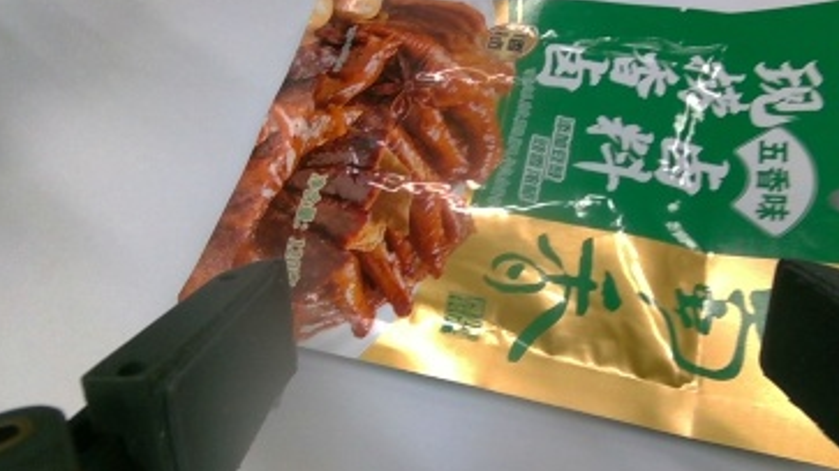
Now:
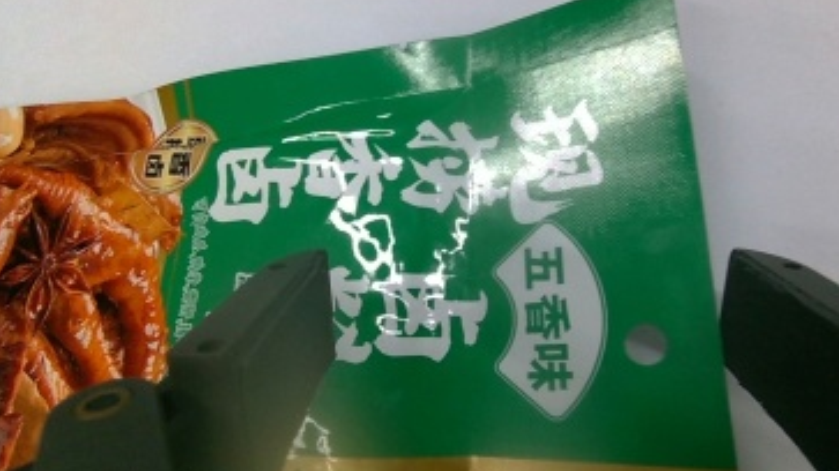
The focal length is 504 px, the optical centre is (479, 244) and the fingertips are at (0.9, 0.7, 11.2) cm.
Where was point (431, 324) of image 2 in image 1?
[689, 173]
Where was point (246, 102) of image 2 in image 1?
[565, 19]
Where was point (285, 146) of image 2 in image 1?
[596, 49]
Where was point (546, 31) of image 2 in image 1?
[790, 18]
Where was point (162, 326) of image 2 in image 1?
[498, 137]
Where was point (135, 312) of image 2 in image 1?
[475, 127]
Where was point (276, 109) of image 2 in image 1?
[587, 27]
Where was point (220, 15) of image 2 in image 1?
out of view
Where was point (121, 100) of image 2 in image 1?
[460, 2]
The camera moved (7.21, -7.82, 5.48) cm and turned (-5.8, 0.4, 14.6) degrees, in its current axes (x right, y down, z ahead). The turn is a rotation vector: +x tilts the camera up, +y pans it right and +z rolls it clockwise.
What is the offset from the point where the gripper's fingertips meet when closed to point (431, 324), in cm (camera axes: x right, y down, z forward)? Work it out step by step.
Same point in image 1: (689, 173)
Lens distortion: small
With the camera's turn undone = (689, 173) rotated by (5.8, -0.4, -14.6) degrees = (658, 69)
Disparity in y = 69 - 324 = -255 px
Pixels from centre = 69 - 244 = -175 px
Depth = (focal length * move down - pixels from centre * move ahead) / disparity = (504 * (-7.82) - (-175) * 5.48) / (-255) = (-3941.28 - (-959)) / (-255) = -2982.28 / (-255) = 11.7 cm
Right of the camera = (x - centre x) * depth / focal length = (431 - 479) * 11.7 / 504 = -1.1 cm
Down from the camera = (y - centre y) * depth / focal length = (324 - 244) * 11.7 / 504 = 1.9 cm
From the fingertips = (right, down, depth) - fingertips = (-1.1, 1.9, 11.7) - (0.9, 0.7, 11.2) = (-2.0, 1.2, 0.5) cm
Between the fingers? maybe
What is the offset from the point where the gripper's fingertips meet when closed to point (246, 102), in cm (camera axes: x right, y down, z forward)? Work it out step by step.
Same point in image 1: (565, 19)
Lens distortion: small
With the camera's turn undone = (565, 19) rotated by (5.8, -0.4, -14.6) degrees = (497, -60)
Disparity in x = 497 - 246 = 251 px
Pixels from centre = 497 - 479 = 18 px
Depth = (focal length * move right - pixels from centre * move ahead) / disparity = (504 * 7.21 - 18 * 5.48) / 251 = (3633.84 - 98.64) / 251 = 3535.2 / 251 = 14.1 cm
Right of the camera = (x - centre x) * depth / focal length = (246 - 479) * 14.1 / 504 = -6.5 cm
Down from the camera = (y - centre y) * depth / focal length = (102 - 244) * 14.1 / 504 = -4.0 cm
From the fingertips = (right, down, depth) - fingertips = (-6.5, -4.0, 14.1) - (0.9, 0.7, 11.2) = (-7.4, -4.7, 2.9) cm
Between the fingers? no
